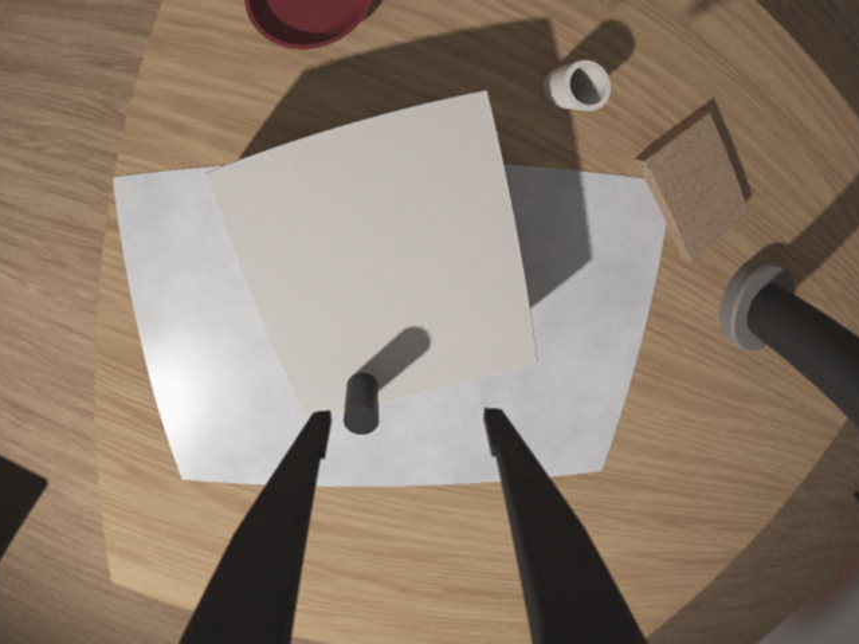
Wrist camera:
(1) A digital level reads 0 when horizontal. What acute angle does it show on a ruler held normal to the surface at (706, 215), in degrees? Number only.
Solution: 90
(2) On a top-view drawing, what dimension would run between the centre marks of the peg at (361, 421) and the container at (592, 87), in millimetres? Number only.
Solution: 231
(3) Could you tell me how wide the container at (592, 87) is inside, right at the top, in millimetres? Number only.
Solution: 24
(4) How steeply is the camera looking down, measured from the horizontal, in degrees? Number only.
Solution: 64
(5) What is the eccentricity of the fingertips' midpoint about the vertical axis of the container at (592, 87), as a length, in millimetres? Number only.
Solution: 164
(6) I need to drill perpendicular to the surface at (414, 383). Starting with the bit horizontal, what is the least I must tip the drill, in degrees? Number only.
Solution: 90
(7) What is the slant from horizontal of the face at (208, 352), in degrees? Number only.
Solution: 0
